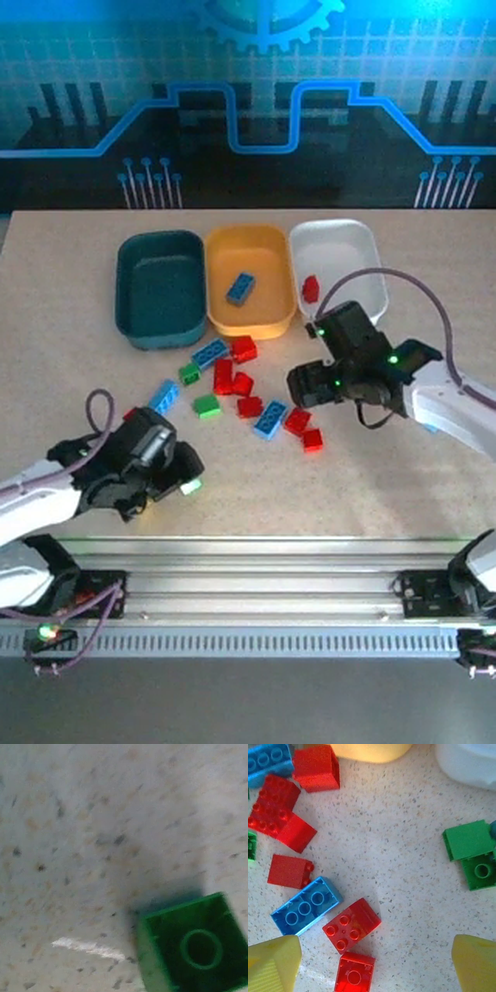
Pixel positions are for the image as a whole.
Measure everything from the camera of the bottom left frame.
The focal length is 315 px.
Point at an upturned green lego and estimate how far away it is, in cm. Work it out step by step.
Location: (200, 952)
Opposite edges: (140, 972), (242, 933)
Size in pixels = √((242 - 140)² + (972 - 933)²) = 109 px
Actual size ≈ 3.8 cm
Depth = focal length · actual size / size in pixels = 315 · 3.8 / 109 = 11.0 cm
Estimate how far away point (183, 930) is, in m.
0.11
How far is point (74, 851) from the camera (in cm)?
9.6
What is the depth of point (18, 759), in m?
0.08
